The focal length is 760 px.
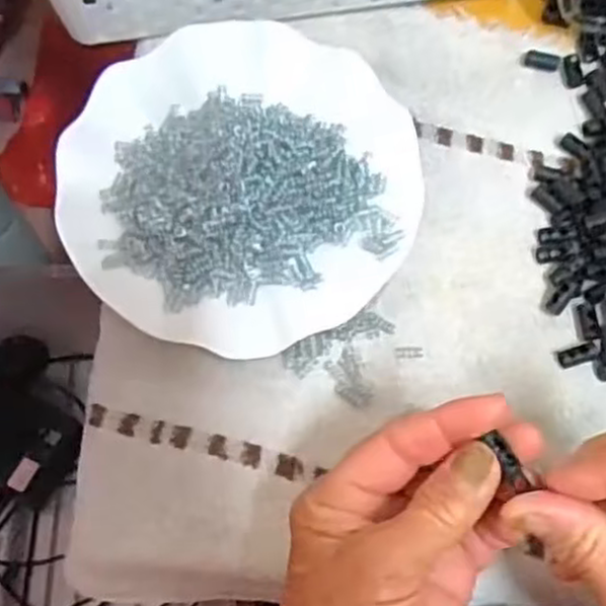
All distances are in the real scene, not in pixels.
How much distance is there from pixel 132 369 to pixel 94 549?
0.087 meters

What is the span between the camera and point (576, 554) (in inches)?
10.37

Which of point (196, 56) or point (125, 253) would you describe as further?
point (196, 56)

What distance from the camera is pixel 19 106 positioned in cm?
96.0

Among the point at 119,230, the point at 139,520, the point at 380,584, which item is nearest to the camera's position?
the point at 380,584

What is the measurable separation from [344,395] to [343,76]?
6.86 inches

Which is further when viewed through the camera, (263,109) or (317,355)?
(263,109)

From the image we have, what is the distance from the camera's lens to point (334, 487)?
292 millimetres

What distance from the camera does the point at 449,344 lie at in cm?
38.6

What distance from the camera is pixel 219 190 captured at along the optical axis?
1.292 feet

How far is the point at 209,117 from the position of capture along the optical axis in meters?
0.416

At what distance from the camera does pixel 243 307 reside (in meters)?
0.378

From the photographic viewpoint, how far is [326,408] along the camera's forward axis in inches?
14.62

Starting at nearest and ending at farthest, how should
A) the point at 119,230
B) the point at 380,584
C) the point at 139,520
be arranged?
the point at 380,584
the point at 139,520
the point at 119,230

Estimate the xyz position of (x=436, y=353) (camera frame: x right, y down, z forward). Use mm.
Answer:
(67, 25, 384)

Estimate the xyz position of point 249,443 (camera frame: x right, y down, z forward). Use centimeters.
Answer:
(-2.6, 6.8, 36.6)

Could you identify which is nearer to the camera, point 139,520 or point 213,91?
point 139,520

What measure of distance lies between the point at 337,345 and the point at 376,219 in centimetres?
6.8

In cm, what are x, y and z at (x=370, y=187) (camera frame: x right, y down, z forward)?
(3.5, -5.9, 39.7)

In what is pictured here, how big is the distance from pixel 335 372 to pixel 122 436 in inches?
4.30

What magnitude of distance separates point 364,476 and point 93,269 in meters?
0.177

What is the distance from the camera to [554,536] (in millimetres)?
267

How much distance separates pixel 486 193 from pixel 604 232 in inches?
2.57
